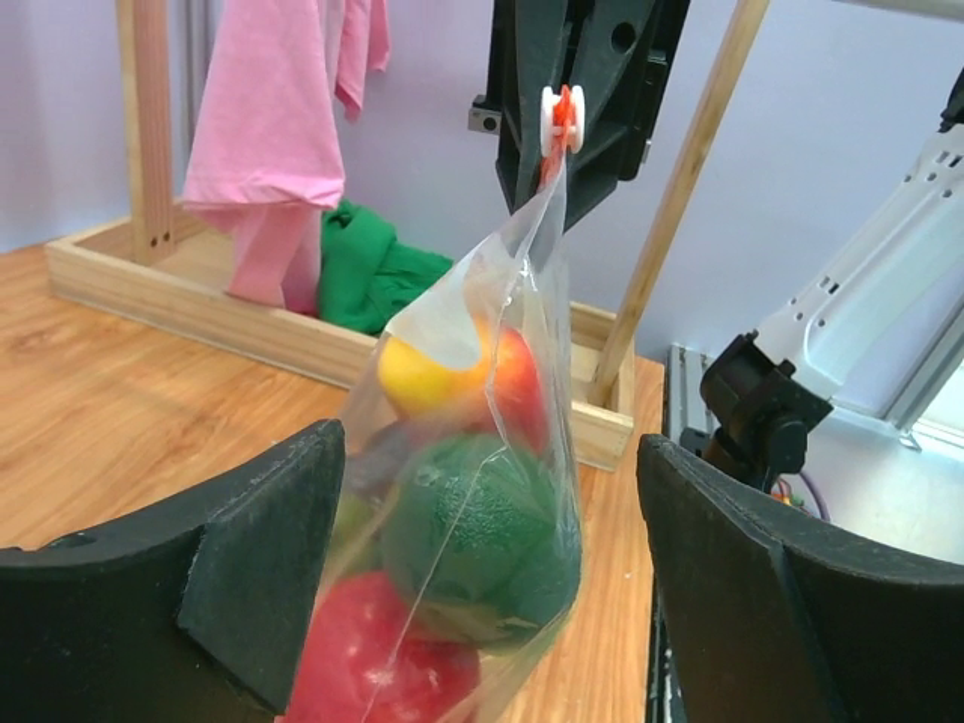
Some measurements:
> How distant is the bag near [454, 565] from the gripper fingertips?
Roughly 0.03 metres.
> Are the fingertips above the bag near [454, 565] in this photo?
Yes.
